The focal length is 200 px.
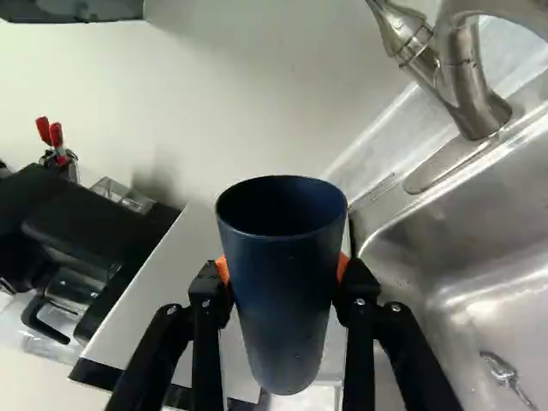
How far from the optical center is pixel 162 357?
0.100 meters

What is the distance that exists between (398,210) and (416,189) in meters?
0.042

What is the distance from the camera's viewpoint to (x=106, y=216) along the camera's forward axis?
1.384 feet

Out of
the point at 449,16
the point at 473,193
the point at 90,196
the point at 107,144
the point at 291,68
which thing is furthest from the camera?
the point at 107,144

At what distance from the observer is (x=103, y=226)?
0.409 metres

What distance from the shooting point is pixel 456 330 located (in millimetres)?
356

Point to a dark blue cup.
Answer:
(282,295)

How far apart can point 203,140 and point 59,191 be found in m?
0.300

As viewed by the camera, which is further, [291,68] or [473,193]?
[291,68]

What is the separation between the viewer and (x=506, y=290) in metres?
0.325

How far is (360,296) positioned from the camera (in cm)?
12.1

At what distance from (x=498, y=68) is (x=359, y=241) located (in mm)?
328

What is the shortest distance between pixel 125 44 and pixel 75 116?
0.847ft

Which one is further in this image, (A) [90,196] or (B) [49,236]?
(A) [90,196]

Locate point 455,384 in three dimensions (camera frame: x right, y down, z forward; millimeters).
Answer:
(279, 275, 316)

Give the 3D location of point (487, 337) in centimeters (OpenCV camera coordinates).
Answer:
(33.3, 20.1, 31.9)

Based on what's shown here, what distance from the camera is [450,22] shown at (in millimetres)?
140

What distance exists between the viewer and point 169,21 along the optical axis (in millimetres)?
331
